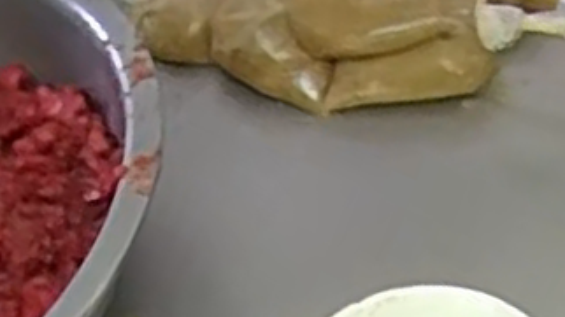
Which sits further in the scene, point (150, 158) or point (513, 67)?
point (513, 67)

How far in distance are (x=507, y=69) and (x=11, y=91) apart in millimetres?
320

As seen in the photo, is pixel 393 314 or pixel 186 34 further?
pixel 186 34

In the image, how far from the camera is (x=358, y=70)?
2.465 feet

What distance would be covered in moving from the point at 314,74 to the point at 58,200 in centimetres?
18.7

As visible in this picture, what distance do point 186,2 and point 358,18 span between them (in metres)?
0.131

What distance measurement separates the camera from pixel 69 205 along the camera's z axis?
0.681m

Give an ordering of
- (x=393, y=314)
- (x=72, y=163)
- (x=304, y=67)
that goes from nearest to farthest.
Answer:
1. (x=393, y=314)
2. (x=72, y=163)
3. (x=304, y=67)

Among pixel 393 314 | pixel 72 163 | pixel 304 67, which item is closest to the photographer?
pixel 393 314

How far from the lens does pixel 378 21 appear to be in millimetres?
742

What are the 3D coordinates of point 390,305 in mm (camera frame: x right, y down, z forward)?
(55, 76, 590)

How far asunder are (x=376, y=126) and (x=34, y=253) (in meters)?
0.244

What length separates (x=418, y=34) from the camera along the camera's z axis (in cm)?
73.5

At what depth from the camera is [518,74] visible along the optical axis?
0.741 metres

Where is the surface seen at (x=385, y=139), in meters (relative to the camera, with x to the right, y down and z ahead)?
(0.068, -0.013, 0.757)

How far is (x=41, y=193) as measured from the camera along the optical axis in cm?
68.2

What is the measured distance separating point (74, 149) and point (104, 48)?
7.4 centimetres

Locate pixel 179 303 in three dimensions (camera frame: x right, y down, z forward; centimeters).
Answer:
(-6.0, 8.6, 69.4)

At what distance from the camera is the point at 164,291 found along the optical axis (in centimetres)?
69.8

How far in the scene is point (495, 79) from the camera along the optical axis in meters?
0.745

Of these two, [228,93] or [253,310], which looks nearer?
[253,310]

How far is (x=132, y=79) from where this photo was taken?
636mm
